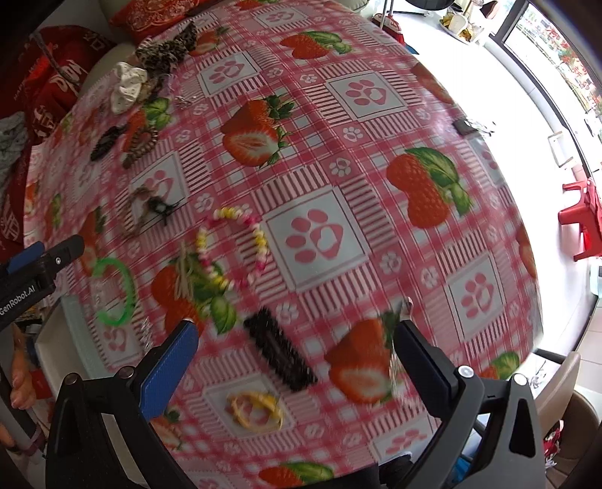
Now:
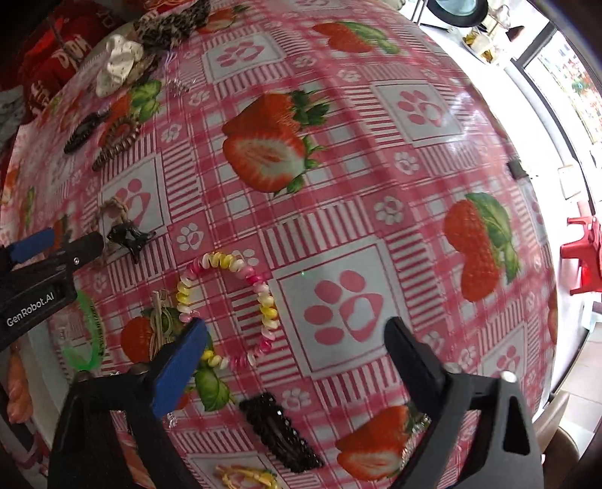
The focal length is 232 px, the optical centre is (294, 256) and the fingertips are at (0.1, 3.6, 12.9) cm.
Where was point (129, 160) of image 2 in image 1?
[152, 158]
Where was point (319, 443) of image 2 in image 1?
[310, 356]
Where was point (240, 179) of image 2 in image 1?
[236, 161]
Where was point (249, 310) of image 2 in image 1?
[248, 244]
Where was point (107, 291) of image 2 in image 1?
[140, 254]
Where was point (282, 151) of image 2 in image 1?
[263, 139]
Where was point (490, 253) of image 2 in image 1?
[436, 192]
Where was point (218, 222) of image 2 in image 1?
[223, 190]
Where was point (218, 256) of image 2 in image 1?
[224, 210]
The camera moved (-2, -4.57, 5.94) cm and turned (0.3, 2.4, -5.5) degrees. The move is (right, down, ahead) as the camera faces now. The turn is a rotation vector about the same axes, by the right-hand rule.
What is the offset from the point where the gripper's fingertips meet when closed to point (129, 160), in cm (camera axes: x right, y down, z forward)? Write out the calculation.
In image 1: (152, 158)
Lens distortion: too large to triangulate
Depth by eye ≈ 14.8 cm
Right of the camera ≈ -14.1 cm
Down from the camera ≈ -8.2 cm
Offset = (right, down, depth) − fingertips = (-14.1, -8.2, 14.8) − (0.1, 3.6, 12.9) = (-14.2, -11.8, 1.9) cm
If I closed now, would that point be between the fingertips? no
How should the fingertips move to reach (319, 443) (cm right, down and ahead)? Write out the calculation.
In image 1: (310, 356)
Lens distortion: too large to triangulate
Depth by eye ≈ 12.5 cm
Right of the camera ≈ 1.8 cm
Down from the camera ≈ 13.4 cm
Offset = (right, down, depth) − fingertips = (1.8, 13.4, 12.5) − (0.1, 3.6, 12.9) = (1.7, 9.8, -0.4) cm
If I closed now, would that point be between the fingertips? no
